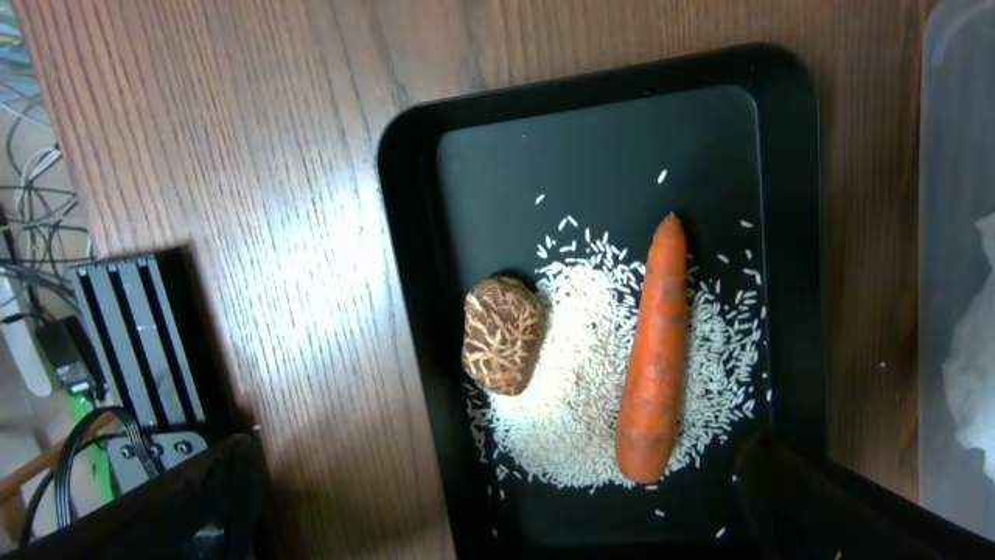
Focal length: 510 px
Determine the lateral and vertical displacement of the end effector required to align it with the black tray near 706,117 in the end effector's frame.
9.8 cm right / 3.7 cm up
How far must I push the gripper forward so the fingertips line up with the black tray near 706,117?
About 17.8 cm
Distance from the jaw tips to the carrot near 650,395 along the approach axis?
About 13.0 cm
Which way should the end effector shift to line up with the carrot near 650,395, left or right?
Right
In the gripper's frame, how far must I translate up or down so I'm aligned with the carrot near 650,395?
9.0 cm down
